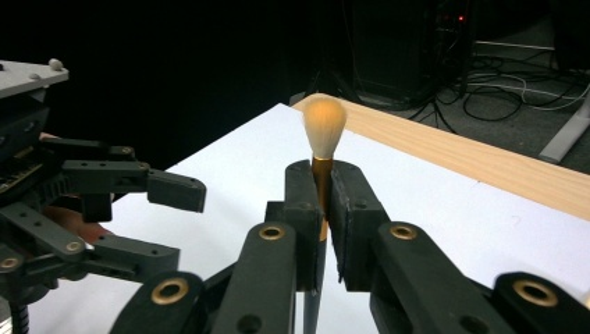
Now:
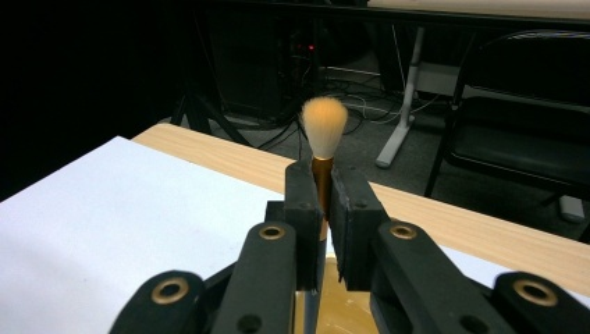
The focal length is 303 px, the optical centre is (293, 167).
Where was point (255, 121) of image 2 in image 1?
[386, 101]
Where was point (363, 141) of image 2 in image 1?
[521, 130]
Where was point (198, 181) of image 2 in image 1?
[366, 153]
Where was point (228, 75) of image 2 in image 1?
[365, 51]
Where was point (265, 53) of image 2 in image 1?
[409, 26]
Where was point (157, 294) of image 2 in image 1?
on the gripper
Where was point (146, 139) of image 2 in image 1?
[305, 108]
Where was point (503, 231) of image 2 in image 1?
out of view
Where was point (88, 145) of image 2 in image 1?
[235, 114]
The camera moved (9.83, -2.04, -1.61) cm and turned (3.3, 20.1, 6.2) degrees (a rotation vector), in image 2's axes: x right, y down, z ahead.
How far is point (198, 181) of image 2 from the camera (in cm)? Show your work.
In image 1: (366, 153)
Lens distortion: small
With the camera's turn undone = (366, 153) rotated by (-3.3, -20.1, -6.2) degrees = (257, 169)
Parallax in x = 257 − 198 = 59 px
Pixels from centre = 257 − 293 = -36 px
Depth = (focal length × move right − pixels from centre × move ahead) / parallax = (303 × 9.83 − (-36) × (-1.61)) / 59 = (2978.49 − 57.96) / 59 = 2920.53 / 59 = 49.5 cm
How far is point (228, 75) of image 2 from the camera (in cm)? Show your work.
In image 1: (365, 51)
Lens distortion: small
With the camera's turn undone = (365, 51) rotated by (-3.3, -20.1, -6.2) degrees = (245, 71)
Parallax in x = 245 − 228 = 17 px
Pixels from centre = 245 − 293 = -48 px
Depth = (focal length × move right − pixels from centre × move ahead) / parallax = (303 × 9.83 − (-48) × (-1.61)) / 17 = (2978.49 − 77.28) / 17 = 2901.21 / 17 = 170.7 cm
